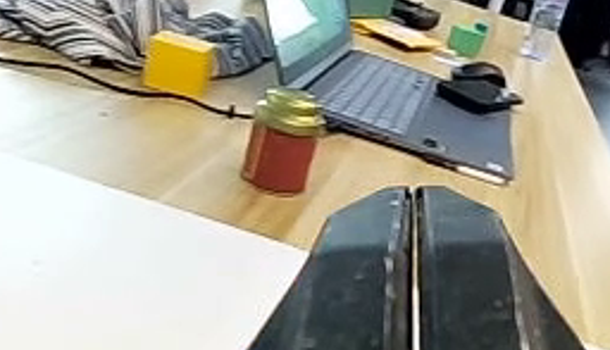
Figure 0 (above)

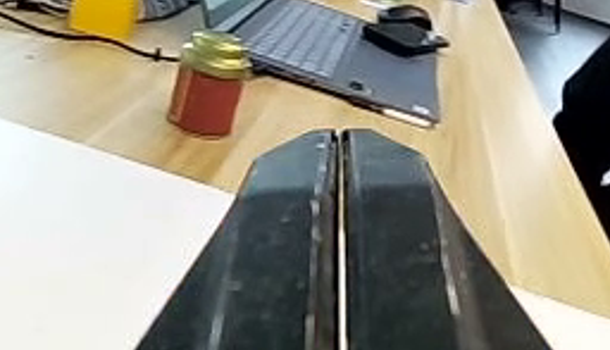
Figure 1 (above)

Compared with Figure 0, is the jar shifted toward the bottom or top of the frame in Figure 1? Top
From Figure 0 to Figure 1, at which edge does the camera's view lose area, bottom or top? Top
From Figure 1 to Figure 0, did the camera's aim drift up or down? Up
